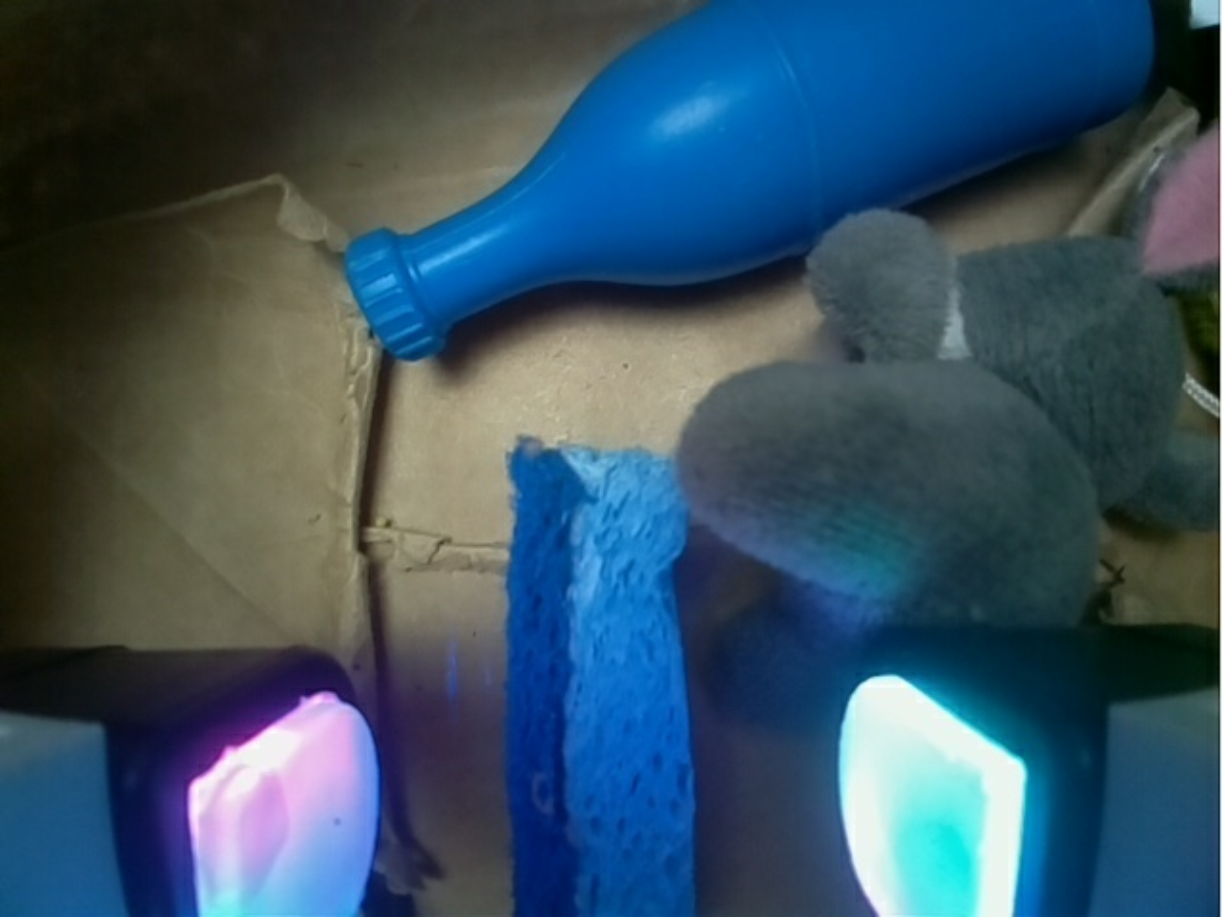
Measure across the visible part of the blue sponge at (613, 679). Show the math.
True size ≈ 1.9 cm
Edge pixels: (508, 679), (684, 679)
Size in the image = 684 − 508 = 176 px
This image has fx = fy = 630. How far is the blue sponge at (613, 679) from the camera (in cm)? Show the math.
Distance from the camera = focal length × true size ÷ size in the image = 630 × 1.9 ÷ 176 = 6.8 cm
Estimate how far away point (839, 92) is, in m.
0.072
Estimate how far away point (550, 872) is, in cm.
6.7
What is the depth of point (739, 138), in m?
0.074
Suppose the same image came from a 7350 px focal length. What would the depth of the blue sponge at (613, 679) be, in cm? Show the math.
Distance from the camera = focal length × true size ÷ size in the image = 7350 × 1.9 ÷ 176 = 79.3 cm
